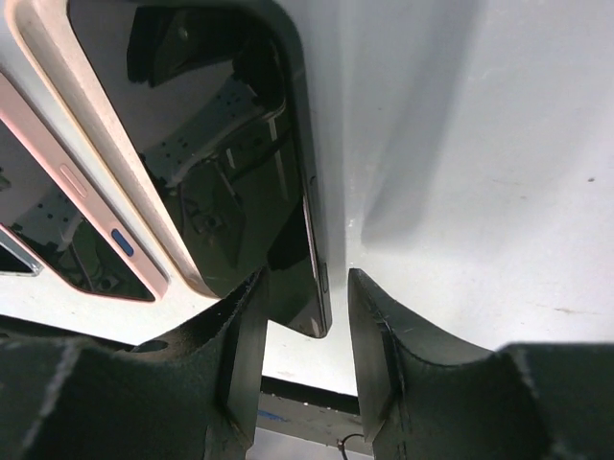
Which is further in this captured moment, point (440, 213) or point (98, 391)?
point (440, 213)

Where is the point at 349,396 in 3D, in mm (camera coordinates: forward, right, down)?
(307, 32, 135)

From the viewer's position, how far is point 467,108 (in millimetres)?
107

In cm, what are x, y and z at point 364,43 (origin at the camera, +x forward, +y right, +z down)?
(10.1, 1.4, -5.1)

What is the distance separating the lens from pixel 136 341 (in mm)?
328

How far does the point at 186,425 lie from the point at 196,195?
3.91 inches

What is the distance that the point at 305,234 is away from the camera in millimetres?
143

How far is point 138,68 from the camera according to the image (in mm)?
109

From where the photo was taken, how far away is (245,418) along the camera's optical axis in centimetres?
9.4

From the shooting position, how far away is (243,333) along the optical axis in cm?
9.2

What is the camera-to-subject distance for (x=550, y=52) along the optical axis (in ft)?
0.301

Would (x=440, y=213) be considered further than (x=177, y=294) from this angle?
No

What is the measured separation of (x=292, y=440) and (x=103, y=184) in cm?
39.5

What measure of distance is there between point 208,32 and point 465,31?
0.212 ft

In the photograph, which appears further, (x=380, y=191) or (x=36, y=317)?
(x=36, y=317)

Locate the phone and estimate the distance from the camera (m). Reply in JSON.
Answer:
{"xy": [211, 144], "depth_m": 0.124}

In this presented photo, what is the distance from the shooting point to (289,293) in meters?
0.174

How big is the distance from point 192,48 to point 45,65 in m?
0.071
